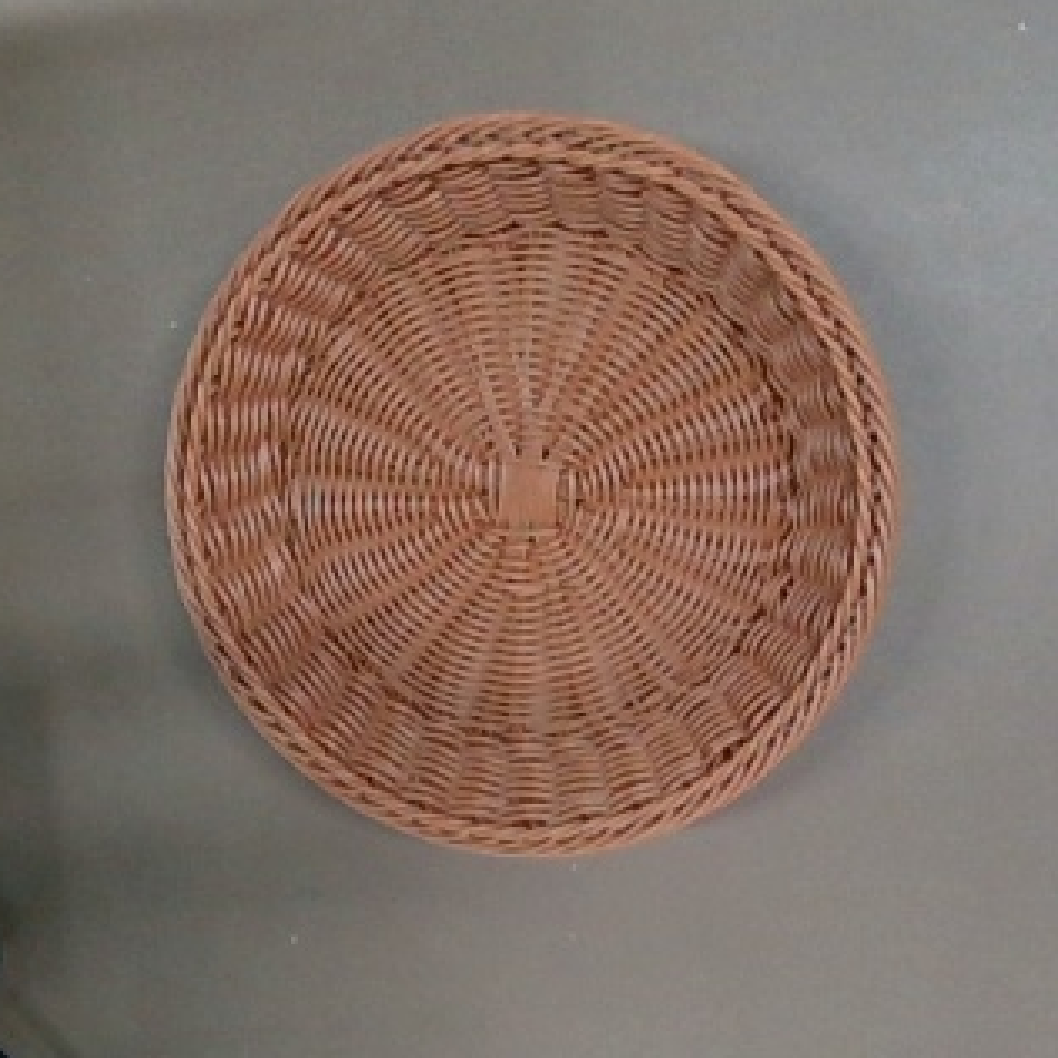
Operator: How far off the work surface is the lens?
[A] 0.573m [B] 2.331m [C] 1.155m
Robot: [A]
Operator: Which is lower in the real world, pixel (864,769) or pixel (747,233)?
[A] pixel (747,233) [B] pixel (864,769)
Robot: [B]
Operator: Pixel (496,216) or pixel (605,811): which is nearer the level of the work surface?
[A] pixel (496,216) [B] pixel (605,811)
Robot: [A]
